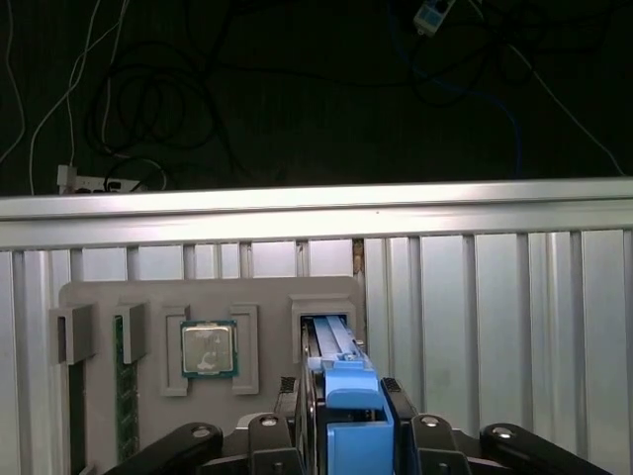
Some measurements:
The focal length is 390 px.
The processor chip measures 36 millimeters across.
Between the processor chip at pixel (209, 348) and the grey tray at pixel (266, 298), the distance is 49 millimeters.
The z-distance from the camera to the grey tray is 269 millimeters.
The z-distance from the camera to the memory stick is 243 millimeters.
